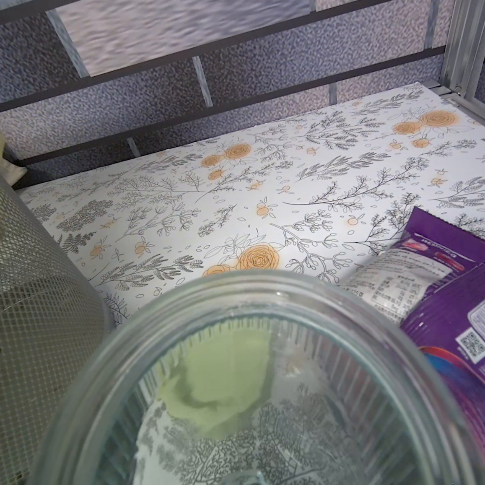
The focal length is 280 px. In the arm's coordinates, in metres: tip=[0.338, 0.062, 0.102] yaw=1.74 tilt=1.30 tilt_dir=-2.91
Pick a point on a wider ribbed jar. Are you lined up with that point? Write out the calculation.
Wider ribbed jar: pixel (351, 416)
Where the gripper would land if lowered vertically: (292, 463)
Offset right in the image ≈ 0.031 m
Offset up in the image ≈ -0.005 m (as if seen from straight overhead; perspective puts the point's pixel above the landing spot)
Image right, in the arm's axes = (cos(yaw), sin(yaw)) = (cos(1.74), sin(1.74)) = (-0.168, 0.986)
Image up, in the arm's axes = (-sin(yaw), cos(yaw)) = (-0.986, -0.168)
Move = offset right × image right + offset up × image up = 0.031 × (-0.168, 0.986) + (-0.005) × (-0.986, -0.168) = (0.000, 0.031) m
Goal = tip + move = (0.338, 0.062) + (0.000, 0.031) = (0.338, 0.093) m
Length of the move = √(0.000² + 0.031²) = 0.031 m
Lined up (within 0.02 m)? 0.031 ≥ 0.02, so no
